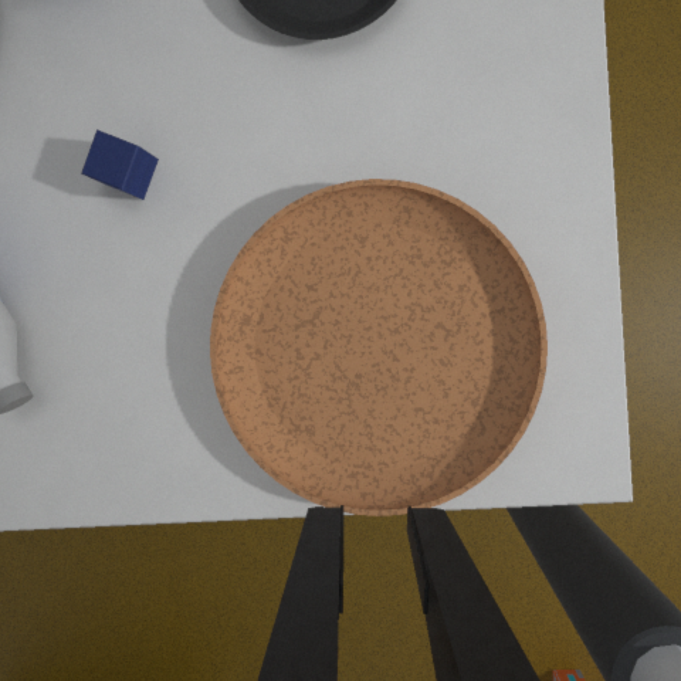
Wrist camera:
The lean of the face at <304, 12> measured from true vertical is 89°.
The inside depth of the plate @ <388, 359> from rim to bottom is 22 millimetres.
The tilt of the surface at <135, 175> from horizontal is 89°.
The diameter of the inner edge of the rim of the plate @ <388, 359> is 259 millimetres.
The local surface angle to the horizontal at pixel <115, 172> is 0°.
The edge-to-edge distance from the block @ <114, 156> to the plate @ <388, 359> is 104 millimetres.
